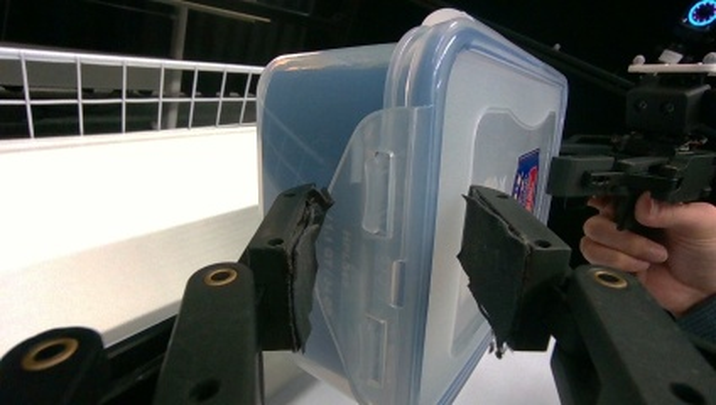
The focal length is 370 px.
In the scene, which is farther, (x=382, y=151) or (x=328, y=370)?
(x=328, y=370)

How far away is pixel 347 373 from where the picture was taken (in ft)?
0.42

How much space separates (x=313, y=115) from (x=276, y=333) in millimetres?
69

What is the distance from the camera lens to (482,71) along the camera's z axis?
115 mm

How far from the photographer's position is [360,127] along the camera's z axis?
0.321 feet

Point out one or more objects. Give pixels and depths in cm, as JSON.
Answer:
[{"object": "folded-down clip", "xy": [372, 253], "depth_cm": 10.1}]

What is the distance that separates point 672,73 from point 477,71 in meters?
0.23

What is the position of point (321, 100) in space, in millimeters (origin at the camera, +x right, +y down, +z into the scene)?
(-11, -32, 113)

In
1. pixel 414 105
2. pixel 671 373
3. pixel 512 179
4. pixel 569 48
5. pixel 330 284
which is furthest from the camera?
pixel 569 48

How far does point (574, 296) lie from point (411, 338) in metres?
0.05

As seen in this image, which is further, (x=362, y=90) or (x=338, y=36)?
(x=338, y=36)

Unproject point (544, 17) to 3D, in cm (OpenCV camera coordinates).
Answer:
(54.1, -53.8, 105.6)

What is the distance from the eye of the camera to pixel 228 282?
67mm

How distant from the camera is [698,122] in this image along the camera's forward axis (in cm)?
24.2

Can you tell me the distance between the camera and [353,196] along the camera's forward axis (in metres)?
0.10

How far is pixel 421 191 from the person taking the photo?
93 millimetres

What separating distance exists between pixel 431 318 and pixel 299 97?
3.21 inches

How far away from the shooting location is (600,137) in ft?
0.94
